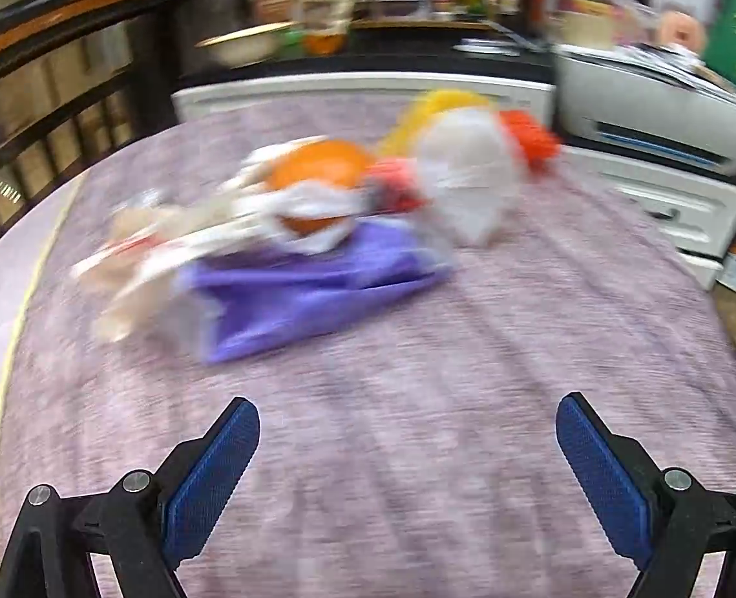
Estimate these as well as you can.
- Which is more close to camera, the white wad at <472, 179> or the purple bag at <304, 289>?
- the purple bag
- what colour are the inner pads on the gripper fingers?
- Dark blue
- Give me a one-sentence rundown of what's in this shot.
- Two gripper fingers reach over a cloth-covered table holding a blurry pile of colourful crumpled bags and wads, with a cluttered counter and drawers behind.
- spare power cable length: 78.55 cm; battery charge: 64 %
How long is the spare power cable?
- The spare power cable is 78.55 cm long.
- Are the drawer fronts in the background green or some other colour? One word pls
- White
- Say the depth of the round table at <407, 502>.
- roughly 144 millimetres
